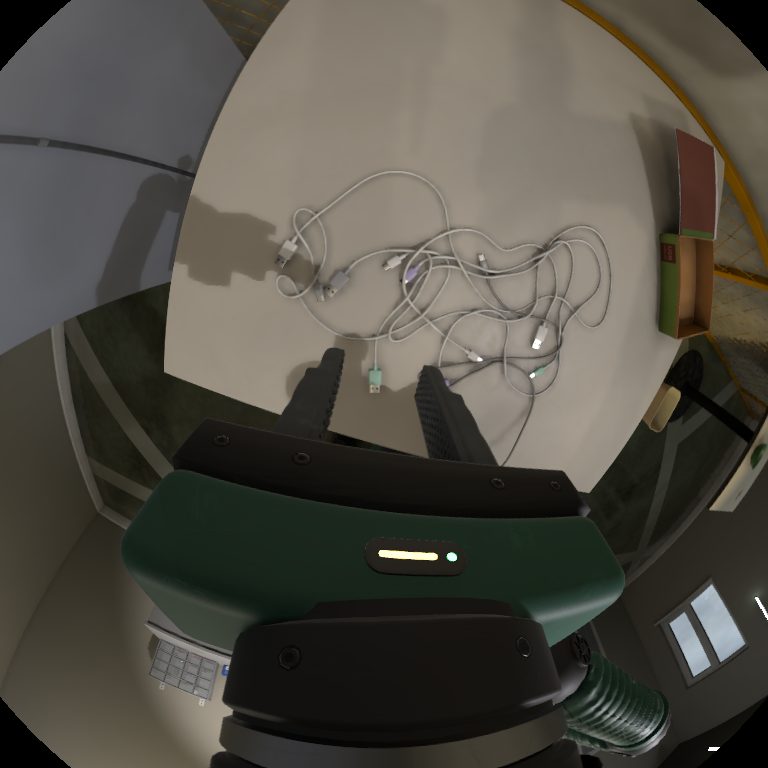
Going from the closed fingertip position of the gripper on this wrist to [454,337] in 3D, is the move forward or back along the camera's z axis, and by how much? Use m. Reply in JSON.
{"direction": "forward", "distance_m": 0.164}

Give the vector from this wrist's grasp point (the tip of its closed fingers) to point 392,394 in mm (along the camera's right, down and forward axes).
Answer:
(13, 19, 194)

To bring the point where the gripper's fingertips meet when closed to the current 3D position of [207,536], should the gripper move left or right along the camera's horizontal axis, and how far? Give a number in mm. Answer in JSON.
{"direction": "left", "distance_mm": 28}

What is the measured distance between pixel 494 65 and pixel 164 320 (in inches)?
56.04

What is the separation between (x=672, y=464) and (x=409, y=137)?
9.468 feet

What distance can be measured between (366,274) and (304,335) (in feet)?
0.34

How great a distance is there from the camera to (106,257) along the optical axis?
1.526 ft

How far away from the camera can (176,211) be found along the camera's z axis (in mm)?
671

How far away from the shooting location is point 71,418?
48.37 inches

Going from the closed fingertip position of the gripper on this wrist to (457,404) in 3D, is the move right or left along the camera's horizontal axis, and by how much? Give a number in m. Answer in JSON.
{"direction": "right", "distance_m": 0.037}

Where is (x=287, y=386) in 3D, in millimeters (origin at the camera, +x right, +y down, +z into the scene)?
(-125, 3, 372)

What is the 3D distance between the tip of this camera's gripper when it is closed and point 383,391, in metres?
0.19

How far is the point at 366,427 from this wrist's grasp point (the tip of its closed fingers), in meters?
0.23

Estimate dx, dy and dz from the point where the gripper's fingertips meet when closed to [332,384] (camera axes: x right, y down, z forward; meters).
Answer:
(-0.021, 0.006, -0.054)

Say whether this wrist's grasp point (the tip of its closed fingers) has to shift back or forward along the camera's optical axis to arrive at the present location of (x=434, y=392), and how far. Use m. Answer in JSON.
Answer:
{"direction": "back", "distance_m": 0.038}

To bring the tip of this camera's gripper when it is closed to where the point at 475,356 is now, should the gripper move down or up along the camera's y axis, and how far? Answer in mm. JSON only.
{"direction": "up", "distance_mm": 28}

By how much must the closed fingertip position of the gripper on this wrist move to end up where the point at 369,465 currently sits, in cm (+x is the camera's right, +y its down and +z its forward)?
(-0.2, 2.6, -11.5)

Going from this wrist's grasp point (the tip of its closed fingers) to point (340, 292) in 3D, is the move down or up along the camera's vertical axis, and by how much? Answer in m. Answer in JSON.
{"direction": "up", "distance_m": 0.097}

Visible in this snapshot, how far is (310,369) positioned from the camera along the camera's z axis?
5.50 inches

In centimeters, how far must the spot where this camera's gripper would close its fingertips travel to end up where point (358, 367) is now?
18.1
